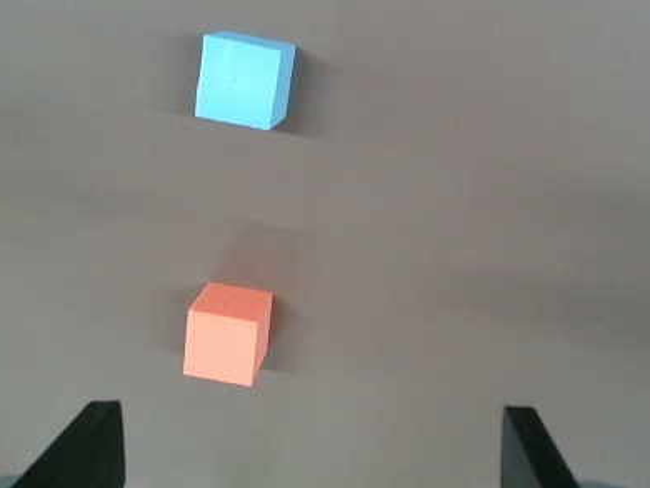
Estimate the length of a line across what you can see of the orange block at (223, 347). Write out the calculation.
Actual size ≈ 8.3 cm
Edge pixels: (218, 382), (234, 287)
Size in pixels = √((234 - 218)² + (382 - 287)²) = 96 px
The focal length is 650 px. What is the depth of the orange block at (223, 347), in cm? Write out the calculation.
Depth = focal length × actual size / size in pixels = 650 × 8.3 / 96 = 56.2 cm
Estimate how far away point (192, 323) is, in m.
0.541
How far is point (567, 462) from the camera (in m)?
0.617
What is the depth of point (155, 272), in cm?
59.2
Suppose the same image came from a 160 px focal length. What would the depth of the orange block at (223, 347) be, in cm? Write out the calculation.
Depth = focal length × actual size / size in pixels = 160 × 8.3 / 96 = 13.8 cm
